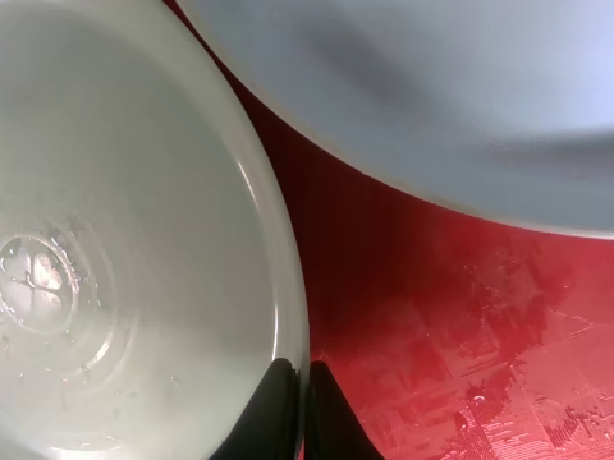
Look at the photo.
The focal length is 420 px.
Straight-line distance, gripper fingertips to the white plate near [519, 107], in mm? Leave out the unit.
74
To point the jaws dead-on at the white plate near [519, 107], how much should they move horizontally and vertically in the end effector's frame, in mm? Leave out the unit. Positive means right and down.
(43, -59)
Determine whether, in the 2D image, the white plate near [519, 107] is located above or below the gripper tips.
above
